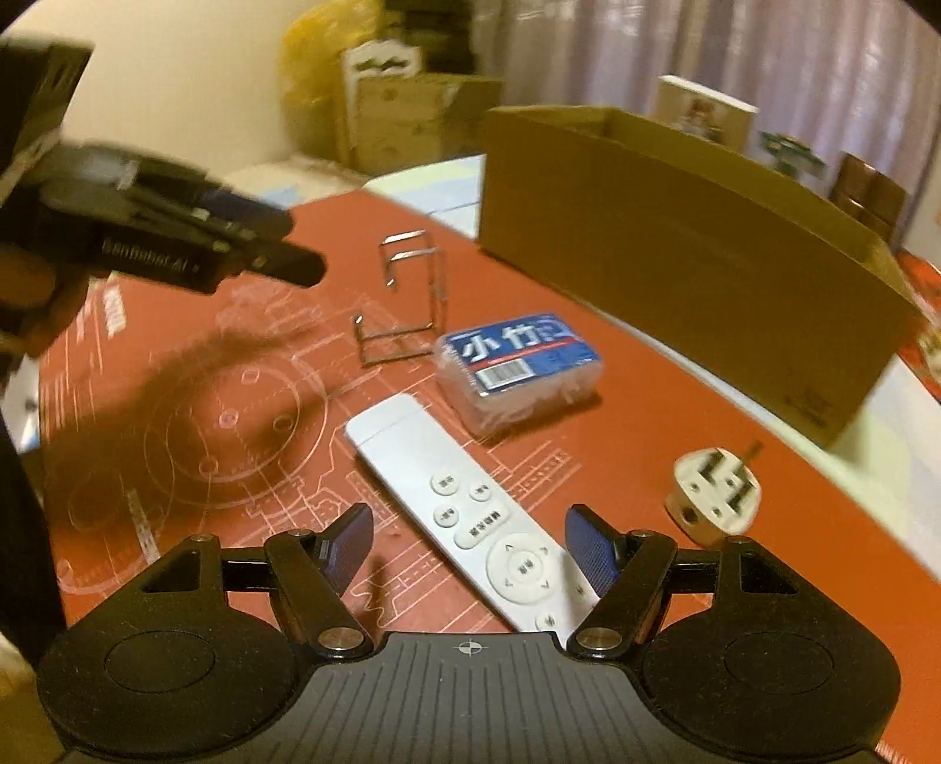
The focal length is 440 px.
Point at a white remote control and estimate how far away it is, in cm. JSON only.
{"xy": [465, 512], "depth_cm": 17.5}
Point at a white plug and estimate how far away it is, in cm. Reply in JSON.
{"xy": [713, 491], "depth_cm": 18.8}
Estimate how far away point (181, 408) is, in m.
0.22
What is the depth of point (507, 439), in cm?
22.5
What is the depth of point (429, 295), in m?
0.31
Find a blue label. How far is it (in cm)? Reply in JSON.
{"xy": [521, 365], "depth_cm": 22.0}
